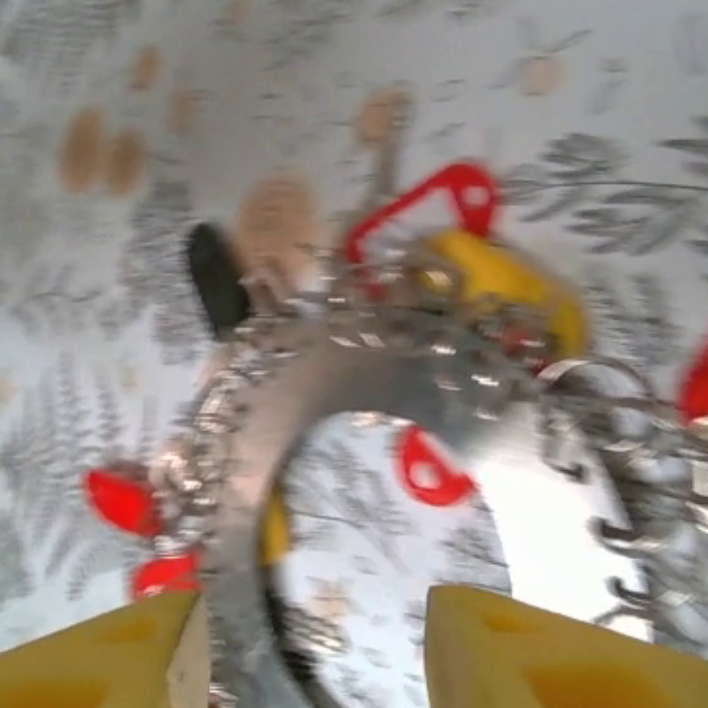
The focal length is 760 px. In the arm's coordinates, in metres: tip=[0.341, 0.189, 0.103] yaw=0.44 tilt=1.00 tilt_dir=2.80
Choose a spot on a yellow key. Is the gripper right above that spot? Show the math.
Yellow key: at (518, 288)
Where the gripper would land: (638, 562)
Gap right in the picture ≈ -0.020 m
Gap up in the picture ≈ 0.060 m
Picture right, in the arm's axes = (cos(yaw), sin(yaw)) = (cos(0.44), sin(0.44)) = (0.905, 0.426)
Picture up, in the arm's axes = (-sin(yaw), cos(yaw)) = (-0.426, 0.905)
Move = gap right × picture right + gap up × picture up = -0.020 × (0.905, 0.426) + 0.060 × (-0.426, 0.905) = (-0.044, 0.046) m
Target = tip + move = (0.341, 0.189) + (-0.044, 0.046) = (0.297, 0.235) m
Distance to move = √((-0.044)² + 0.046²) = 0.064 m
Lined up (within 0.02 m)? 0.064 ≥ 0.02, so no
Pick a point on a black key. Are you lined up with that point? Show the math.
Black key: at (212, 272)
Where the gripper would land: (638, 562)
Gap right in the picture ≈ -0.134 m
Gap up in the picture ≈ 0.089 m
Picture right, in the arm's axes = (cos(yaw), sin(yaw)) = (cos(0.44), sin(0.44)) = (0.905, 0.426)
Picture up, in the arm's axes = (-sin(yaw), cos(yaw)) = (-0.426, 0.905)
Move = gap right × picture right + gap up × picture up = -0.134 × (0.905, 0.426) + 0.089 × (-0.426, 0.905) = (-0.159, 0.023) m
Target = tip + move = (0.341, 0.189) + (-0.159, 0.023) = (0.182, 0.212) m
Distance to move = √((-0.159)² + 0.023²) = 0.161 m
Lined up (within 0.02 m)? 0.161 ≥ 0.02, so no
